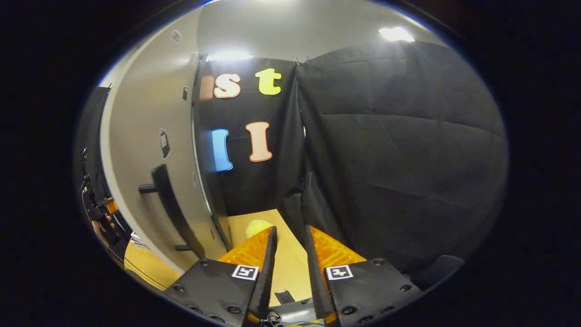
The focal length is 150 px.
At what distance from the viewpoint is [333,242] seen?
0.104 m

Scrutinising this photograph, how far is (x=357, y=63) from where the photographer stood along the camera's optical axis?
575 millimetres

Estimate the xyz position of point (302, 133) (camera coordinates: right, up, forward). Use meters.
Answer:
(0.085, 0.290, 1.078)

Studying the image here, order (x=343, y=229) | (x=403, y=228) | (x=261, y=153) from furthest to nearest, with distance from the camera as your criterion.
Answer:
(x=261, y=153)
(x=343, y=229)
(x=403, y=228)

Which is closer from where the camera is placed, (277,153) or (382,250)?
(382,250)

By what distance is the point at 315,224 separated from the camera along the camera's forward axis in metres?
1.058

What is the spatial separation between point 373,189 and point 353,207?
0.627 feet

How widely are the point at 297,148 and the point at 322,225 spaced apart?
70.4cm

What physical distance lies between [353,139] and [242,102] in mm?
774

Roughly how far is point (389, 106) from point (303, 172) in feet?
2.722

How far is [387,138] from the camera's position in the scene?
0.561 metres

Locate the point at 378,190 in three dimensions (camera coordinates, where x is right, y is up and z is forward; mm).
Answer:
(436, -131, 627)

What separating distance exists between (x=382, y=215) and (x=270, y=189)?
32.10 inches

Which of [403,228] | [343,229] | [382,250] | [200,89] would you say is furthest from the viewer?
[343,229]

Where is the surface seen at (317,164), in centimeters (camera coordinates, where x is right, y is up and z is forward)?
(18.1, 2.2, 101.8)

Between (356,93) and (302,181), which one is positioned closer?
(356,93)

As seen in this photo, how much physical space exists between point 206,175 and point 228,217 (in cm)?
65.8

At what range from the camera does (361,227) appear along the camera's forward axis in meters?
0.717

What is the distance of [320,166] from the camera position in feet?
3.229

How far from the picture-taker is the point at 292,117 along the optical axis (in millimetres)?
1064

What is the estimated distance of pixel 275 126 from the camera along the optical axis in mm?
1036

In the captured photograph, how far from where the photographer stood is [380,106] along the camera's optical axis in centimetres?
55.6
